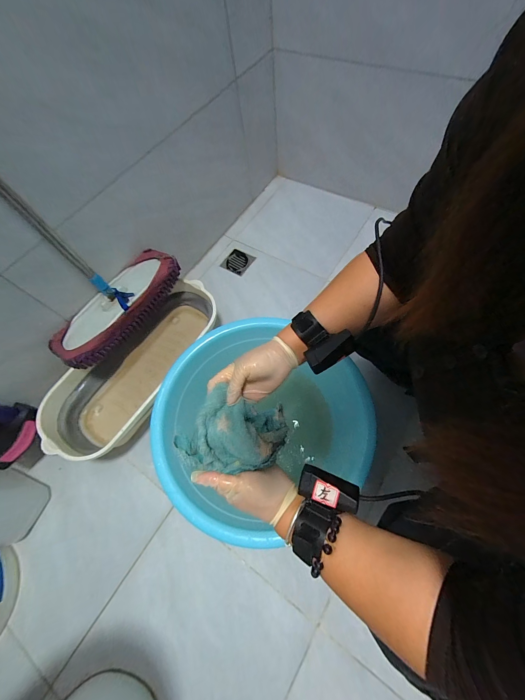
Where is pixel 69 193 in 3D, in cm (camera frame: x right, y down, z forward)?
(-42.9, -34.6, 59.3)

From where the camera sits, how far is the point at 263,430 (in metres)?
0.378

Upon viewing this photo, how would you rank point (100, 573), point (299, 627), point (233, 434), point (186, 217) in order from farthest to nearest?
point (186, 217)
point (100, 573)
point (299, 627)
point (233, 434)

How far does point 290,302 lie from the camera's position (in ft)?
2.863

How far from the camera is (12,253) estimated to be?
0.533m

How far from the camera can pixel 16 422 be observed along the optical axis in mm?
635

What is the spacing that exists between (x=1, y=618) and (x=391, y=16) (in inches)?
62.98

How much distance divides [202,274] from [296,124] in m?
0.616

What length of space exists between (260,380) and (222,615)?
0.537 metres

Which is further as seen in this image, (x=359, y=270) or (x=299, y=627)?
(x=299, y=627)

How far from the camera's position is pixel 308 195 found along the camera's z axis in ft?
3.489

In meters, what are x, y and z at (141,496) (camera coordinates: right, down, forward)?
(-0.307, 0.372, 0.677)

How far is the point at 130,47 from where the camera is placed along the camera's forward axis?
0.439m

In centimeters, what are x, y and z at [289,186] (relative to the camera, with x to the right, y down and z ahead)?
(11.0, -65.9, 107.7)

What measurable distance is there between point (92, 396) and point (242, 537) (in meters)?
0.573

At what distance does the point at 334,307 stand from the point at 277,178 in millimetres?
925

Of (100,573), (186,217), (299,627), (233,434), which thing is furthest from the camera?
(186,217)

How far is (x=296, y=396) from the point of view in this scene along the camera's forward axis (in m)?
0.738

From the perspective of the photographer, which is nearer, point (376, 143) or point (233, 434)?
point (233, 434)

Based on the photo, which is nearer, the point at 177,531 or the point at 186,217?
the point at 177,531

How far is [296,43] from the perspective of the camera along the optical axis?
2.443ft

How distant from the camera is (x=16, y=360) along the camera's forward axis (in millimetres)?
631

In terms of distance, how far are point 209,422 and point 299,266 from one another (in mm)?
729
